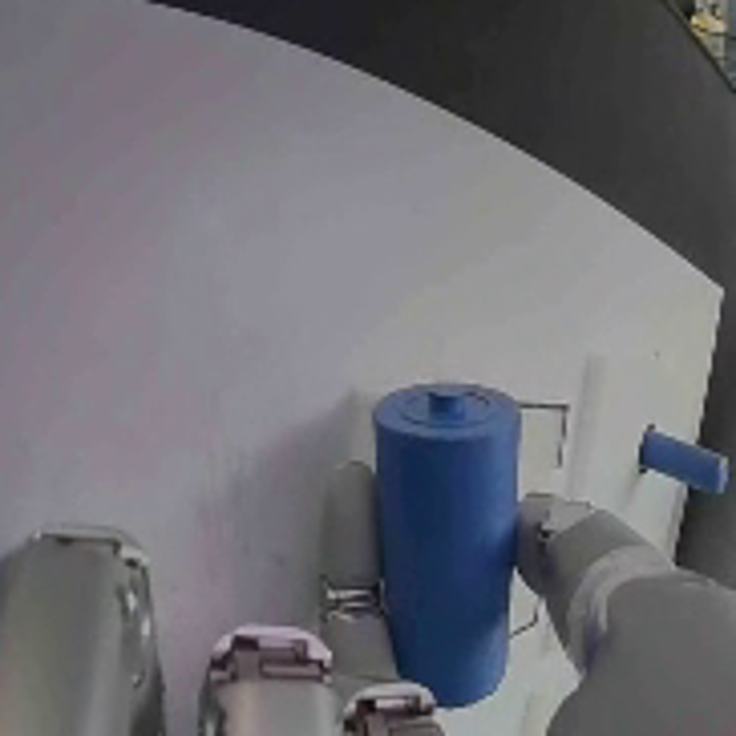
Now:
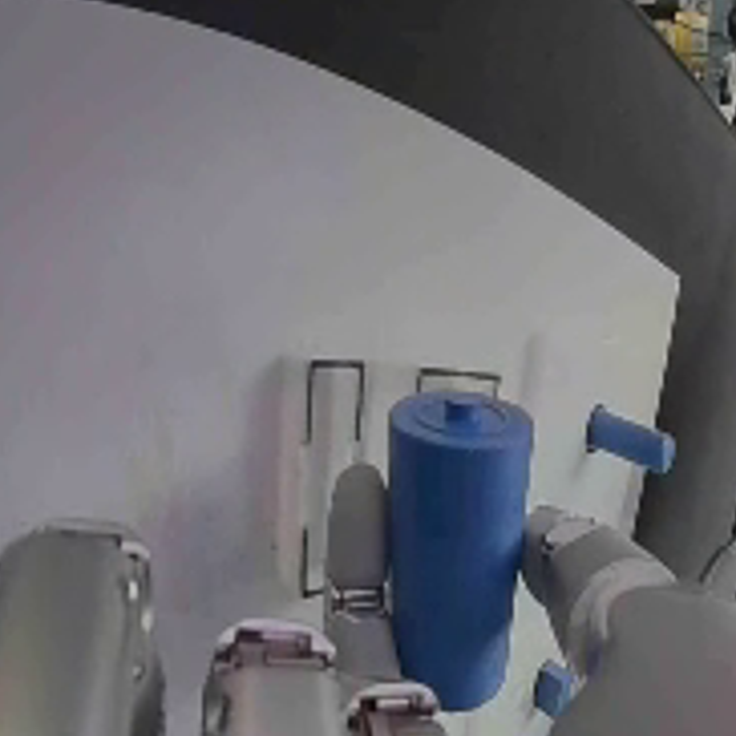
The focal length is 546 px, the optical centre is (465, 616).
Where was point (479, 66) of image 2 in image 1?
[529, 74]
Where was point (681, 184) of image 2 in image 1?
[721, 194]
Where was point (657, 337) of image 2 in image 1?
[701, 352]
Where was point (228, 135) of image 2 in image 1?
[272, 145]
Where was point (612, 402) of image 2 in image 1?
[662, 421]
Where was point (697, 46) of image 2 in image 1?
[715, 50]
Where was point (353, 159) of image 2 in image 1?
[405, 173]
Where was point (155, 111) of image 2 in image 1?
[192, 118]
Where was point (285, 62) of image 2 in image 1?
[331, 67]
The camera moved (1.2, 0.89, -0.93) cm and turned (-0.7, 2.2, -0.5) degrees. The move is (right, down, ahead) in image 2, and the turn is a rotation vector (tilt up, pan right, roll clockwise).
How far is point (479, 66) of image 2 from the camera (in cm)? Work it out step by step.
In image 1: (529, 74)
Lens distortion: too large to triangulate
Depth by eye ≈ 15.6 cm
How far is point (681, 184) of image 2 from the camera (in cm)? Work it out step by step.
In image 1: (721, 194)
Lens distortion: too large to triangulate
Depth by eye ≈ 28.9 cm
